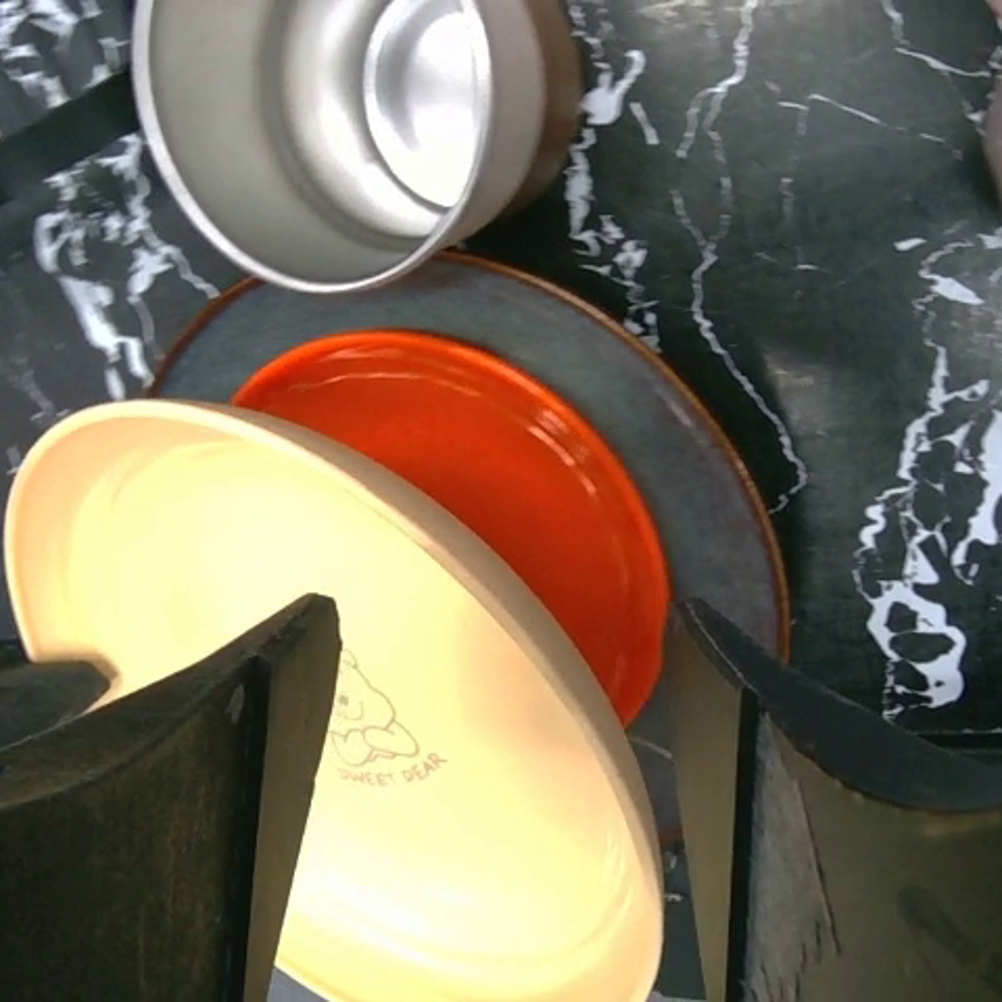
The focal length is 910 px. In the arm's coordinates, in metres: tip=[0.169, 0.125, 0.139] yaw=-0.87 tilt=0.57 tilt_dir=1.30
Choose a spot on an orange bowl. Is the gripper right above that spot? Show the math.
Orange bowl: at (401, 395)
Going straight down, the gripper lands at: (635, 434)
Error right in the image ≈ -0.064 m
Error up in the image ≈ 0.006 m
Image right, in the arm's axes = (cos(yaw), sin(yaw)) = (cos(-0.87), sin(-0.87)) = (0.645, -0.764)
Image up, in the arm's axes = (-sin(yaw), cos(yaw)) = (0.764, 0.645)
Move = error right · image right + error up · image up = -0.064 · (0.645, -0.764) + 0.006 · (0.764, 0.645) = (-0.037, 0.053) m
Goal = tip + move = (0.169, 0.125) + (-0.037, 0.053) = (0.132, 0.178) m
Length of the move = √((-0.037)² + 0.053²) = 0.065 m
Lined up (within 0.02 m)? 0.065 ≥ 0.02, so no
